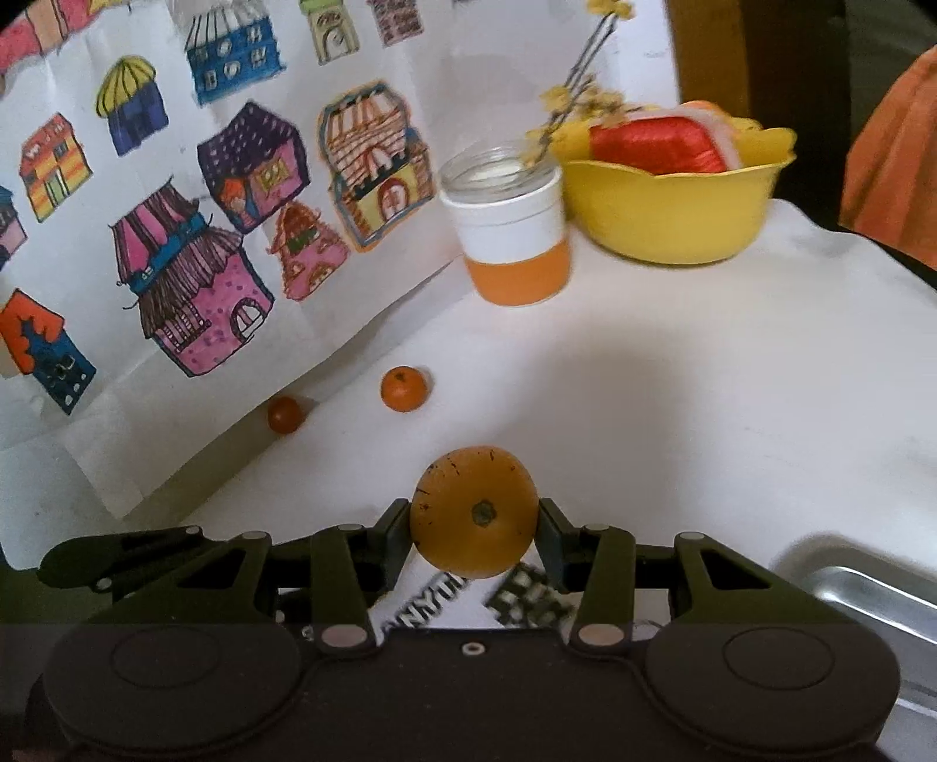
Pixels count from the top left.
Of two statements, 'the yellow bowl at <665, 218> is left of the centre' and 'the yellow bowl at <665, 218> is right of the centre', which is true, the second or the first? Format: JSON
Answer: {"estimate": "the second"}
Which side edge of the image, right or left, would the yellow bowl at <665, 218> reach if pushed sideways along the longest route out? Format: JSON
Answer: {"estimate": "left"}
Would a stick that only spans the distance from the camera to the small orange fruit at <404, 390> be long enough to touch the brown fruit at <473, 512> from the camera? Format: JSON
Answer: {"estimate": "yes"}
